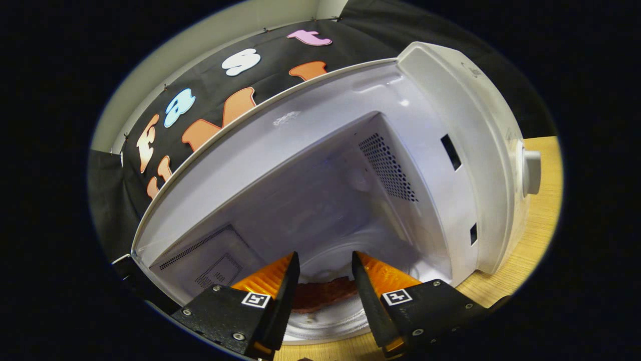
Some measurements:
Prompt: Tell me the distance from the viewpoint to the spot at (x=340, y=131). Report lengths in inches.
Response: It's about 2.5 inches away.

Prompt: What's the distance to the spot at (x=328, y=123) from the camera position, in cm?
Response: Approximately 6.1 centimeters.

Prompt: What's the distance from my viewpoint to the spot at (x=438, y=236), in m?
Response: The camera is 0.083 meters from the spot at (x=438, y=236).

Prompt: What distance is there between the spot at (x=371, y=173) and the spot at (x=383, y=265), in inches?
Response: The distance is about 3.6 inches.

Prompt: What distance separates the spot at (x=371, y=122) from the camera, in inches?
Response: 3.0 inches from the camera.

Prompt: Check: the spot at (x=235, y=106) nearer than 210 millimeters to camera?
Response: no

